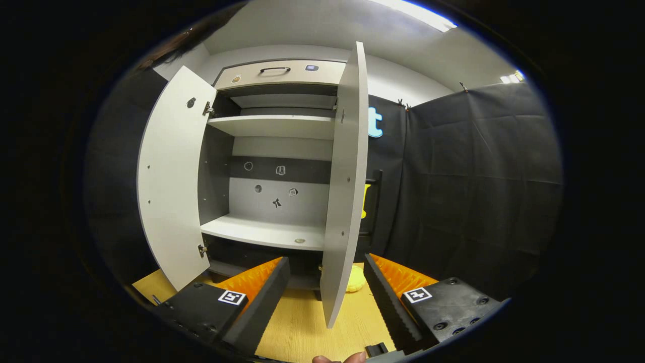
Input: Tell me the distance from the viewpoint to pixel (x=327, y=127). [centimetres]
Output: 52.6 cm
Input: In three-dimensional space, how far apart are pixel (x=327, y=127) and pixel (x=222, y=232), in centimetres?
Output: 57.3 cm
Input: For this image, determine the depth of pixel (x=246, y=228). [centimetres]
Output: 58.3 cm
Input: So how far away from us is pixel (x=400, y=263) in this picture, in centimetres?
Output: 99.9 cm
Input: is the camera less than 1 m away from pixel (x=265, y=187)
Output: Yep
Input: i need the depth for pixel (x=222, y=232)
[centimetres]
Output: 49.4 cm
